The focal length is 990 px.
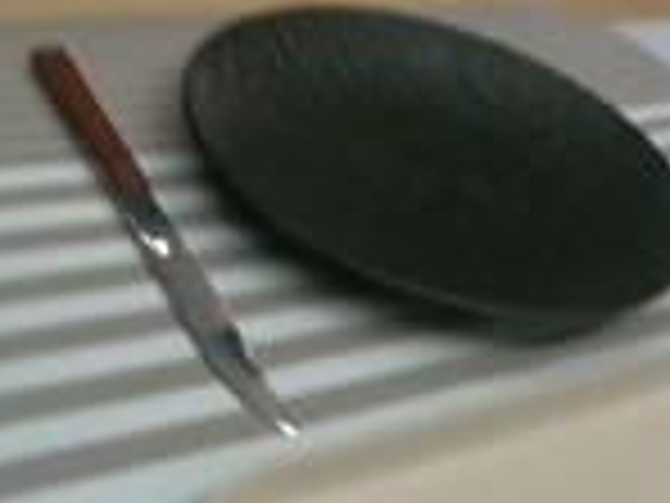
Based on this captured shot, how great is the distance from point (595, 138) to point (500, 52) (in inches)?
2.60

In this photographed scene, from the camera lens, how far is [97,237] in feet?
1.074

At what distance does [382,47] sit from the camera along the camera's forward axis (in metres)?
0.460

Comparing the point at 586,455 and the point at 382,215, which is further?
the point at 382,215

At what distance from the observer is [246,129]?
0.379m

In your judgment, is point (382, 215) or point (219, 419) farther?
point (382, 215)

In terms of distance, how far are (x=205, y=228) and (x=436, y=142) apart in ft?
0.400

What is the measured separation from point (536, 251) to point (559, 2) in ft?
1.139

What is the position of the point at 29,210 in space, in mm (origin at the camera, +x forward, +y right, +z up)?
(329, -105, 14)

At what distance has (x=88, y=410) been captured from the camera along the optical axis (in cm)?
27.3

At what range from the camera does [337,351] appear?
1.049 feet

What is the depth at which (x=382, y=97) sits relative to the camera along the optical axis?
436mm

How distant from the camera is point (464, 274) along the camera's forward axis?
35.3 cm

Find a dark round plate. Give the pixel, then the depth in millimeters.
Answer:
[441,156], 415 millimeters

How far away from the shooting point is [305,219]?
0.348 meters

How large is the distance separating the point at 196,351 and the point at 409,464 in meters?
0.071

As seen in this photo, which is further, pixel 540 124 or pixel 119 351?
pixel 540 124

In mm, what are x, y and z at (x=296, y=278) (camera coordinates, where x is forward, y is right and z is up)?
(341, -14, -9)

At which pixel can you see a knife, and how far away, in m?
[156, 233], 0.333 m
